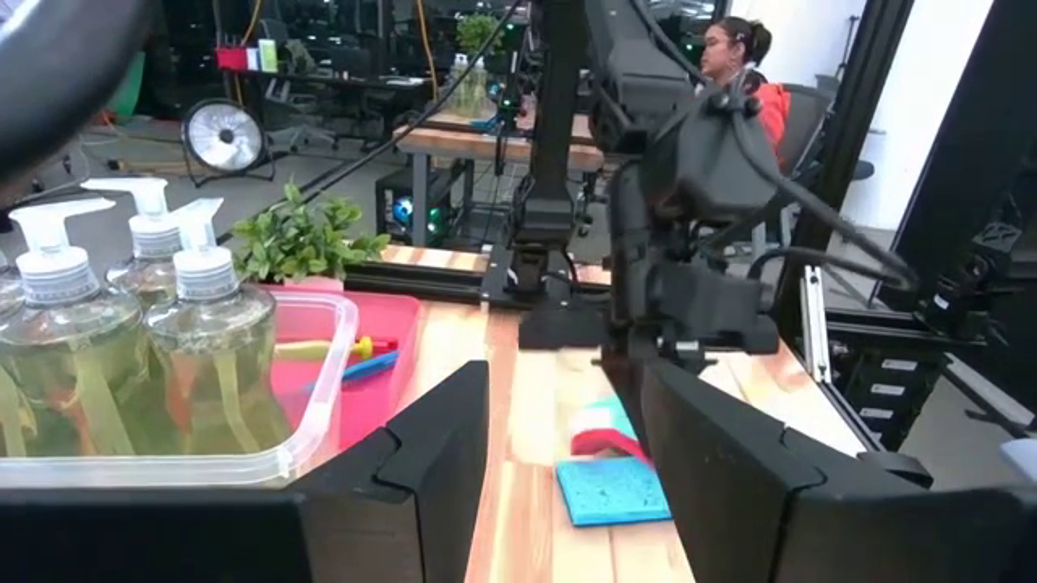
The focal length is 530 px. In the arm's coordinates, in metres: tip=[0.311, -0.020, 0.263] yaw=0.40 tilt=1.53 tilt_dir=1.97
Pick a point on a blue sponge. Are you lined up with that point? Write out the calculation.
Blue sponge: at (610, 486)
Where the gripper would land, going straight down: below the image
Offset right in the image ≈ 0.073 m
Offset up in the image ≈ 0.247 m
Image right, in the arm's axes = (cos(yaw), sin(yaw)) = (cos(0.40), sin(0.40)) = (0.921, 0.389)
Image up, in the arm's axes = (-sin(yaw), cos(yaw)) = (-0.389, 0.921)
Move = offset right × image right + offset up × image up = 0.073 × (0.921, 0.389) + 0.247 × (-0.389, 0.921) = (-0.029, 0.256) m
Target = tip + move = (0.311, -0.020) + (-0.029, 0.256) = (0.282, 0.236) m
Length of the move = √((-0.029)² + 0.256²) = 0.258 m
Lined up (within 0.02 m)? 0.258 ≥ 0.02, so no
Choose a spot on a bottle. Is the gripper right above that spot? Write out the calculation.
Bottle: at (211, 329)
Where the gripper would land, going straight down: below the image
Offset right in the image ≈ -0.165 m
Offset up in the image ≈ 0.141 m
Image right, in the arm's axes = (cos(yaw), sin(yaw)) = (cos(0.40), sin(0.40)) = (0.921, 0.389)
Image up, in the arm's axes = (-sin(yaw), cos(yaw)) = (-0.389, 0.921)
Move = offset right × image right + offset up × image up = -0.165 × (0.921, 0.389) + 0.141 × (-0.389, 0.921) = (-0.207, 0.066) m
Target = tip + move = (0.311, -0.020) + (-0.207, 0.066) = (0.104, 0.046) m
Length of the move = √((-0.207)² + 0.066²) = 0.217 m
Lined up (within 0.02 m)? 0.217 ≥ 0.02, so no
